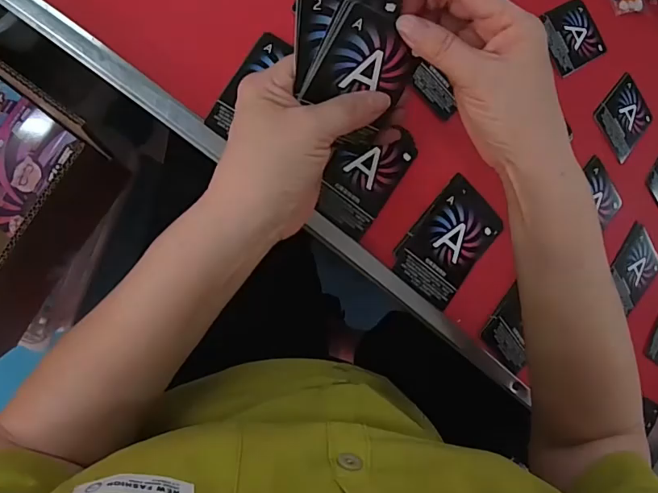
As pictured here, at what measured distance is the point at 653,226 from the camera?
17.62 inches

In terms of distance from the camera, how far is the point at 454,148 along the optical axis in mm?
373

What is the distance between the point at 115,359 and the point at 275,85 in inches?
6.72

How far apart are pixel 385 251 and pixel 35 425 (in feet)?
0.873

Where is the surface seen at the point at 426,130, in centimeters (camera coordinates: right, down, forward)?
(7.5, -8.8, 36.7)

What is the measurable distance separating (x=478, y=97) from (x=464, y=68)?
0.67 inches

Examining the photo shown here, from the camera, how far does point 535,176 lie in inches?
9.93

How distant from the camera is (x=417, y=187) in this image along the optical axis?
14.52 inches

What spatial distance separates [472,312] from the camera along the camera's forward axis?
0.387 m

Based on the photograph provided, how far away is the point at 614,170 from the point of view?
1.394ft

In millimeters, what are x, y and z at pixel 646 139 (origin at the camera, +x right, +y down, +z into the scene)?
(334, -113, 435)

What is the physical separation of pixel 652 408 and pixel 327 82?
0.510 meters

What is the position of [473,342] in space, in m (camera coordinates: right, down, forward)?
(0.118, 0.077, 0.387)

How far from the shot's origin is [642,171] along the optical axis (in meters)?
0.435

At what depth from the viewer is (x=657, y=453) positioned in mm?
474

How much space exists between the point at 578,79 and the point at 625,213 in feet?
0.455

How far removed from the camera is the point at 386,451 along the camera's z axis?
243mm
